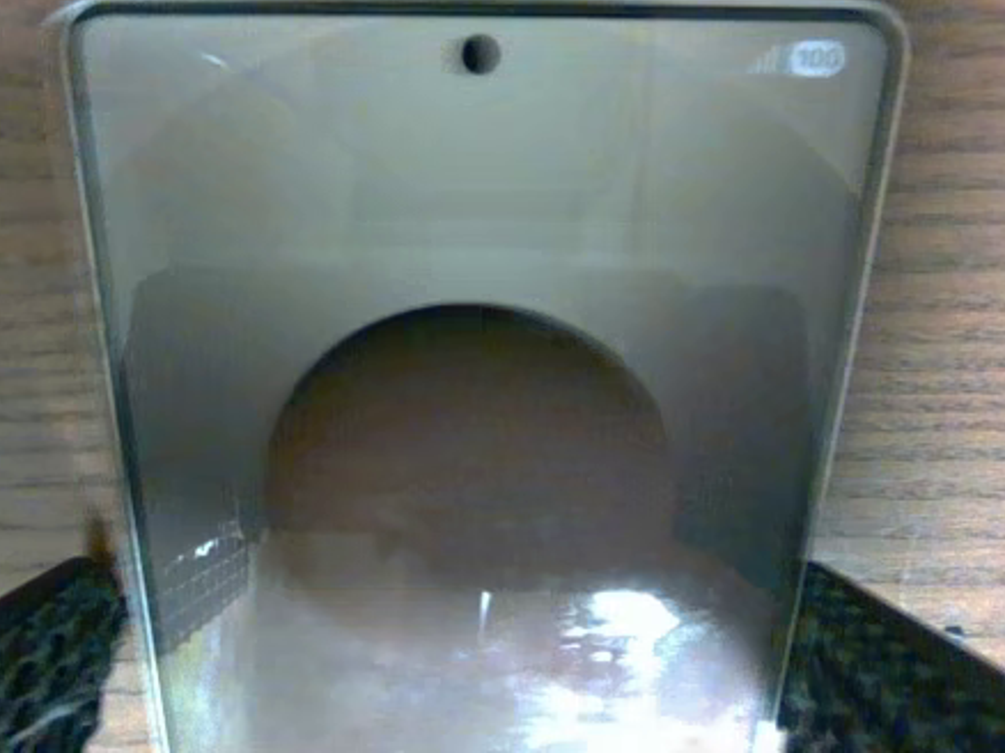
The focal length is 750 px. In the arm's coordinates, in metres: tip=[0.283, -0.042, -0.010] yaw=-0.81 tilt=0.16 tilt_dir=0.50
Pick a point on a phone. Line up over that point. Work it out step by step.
Phone: at (482, 216)
Spot straight below the gripper: (437, 601)
Offset right in the image ≈ 0.004 m
Offset up in the image ≈ 0.050 m
Image right, in the arm's axes = (cos(yaw), sin(yaw)) = (cos(-0.81), sin(-0.81)) = (0.689, -0.724)
Image up, in the arm's axes = (-sin(yaw), cos(yaw)) = (0.724, 0.689)
Move = offset right · image right + offset up · image up = 0.004 · (0.689, -0.724) + 0.050 · (0.724, 0.689) = (0.039, 0.032) m
New position = tip + move = (0.283, -0.042) + (0.039, 0.032) = (0.322, -0.010) m
Distance to move = √(0.039² + 0.032²) = 0.050 m
Lined up already (within 0.02 m)? 0.050 ≥ 0.02, so no
